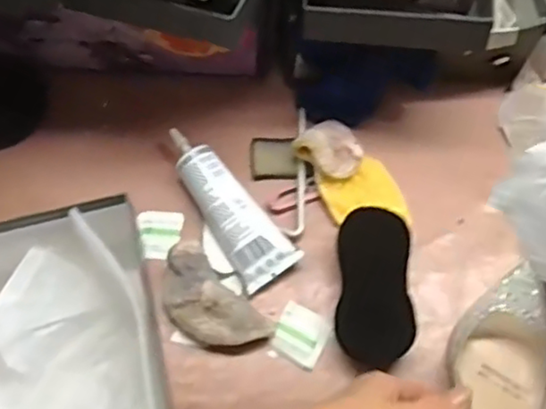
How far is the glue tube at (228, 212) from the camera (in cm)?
60.8
